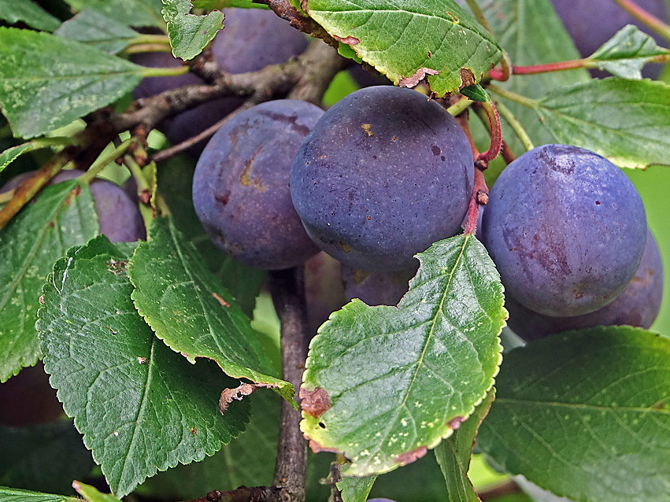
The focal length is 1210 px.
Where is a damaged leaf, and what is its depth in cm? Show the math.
Location: (405, 363)
Endpoints: (329, 449), (491, 264)
Apparent size = √((491 - 329)² + (449 - 264)²) = 246 px
True size ≈ 3.9 cm
Depth = focal length × true size / apparent size = 1210 × 3.9 / 246 = 19.2 cm
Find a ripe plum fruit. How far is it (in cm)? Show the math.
Location: (382, 177)
Endpoints: (322, 247), (443, 109)
Apparent size = √((443 - 322)² + (247 - 109)²) = 184 px
True size ≈ 3.1 cm
Depth = focal length × true size / apparent size = 1210 × 3.1 / 184 = 20.4 cm
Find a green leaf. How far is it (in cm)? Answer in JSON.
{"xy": [611, 416], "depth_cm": 24.1}
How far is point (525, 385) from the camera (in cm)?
24.6
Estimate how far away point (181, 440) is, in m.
0.202
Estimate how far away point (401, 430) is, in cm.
18.4
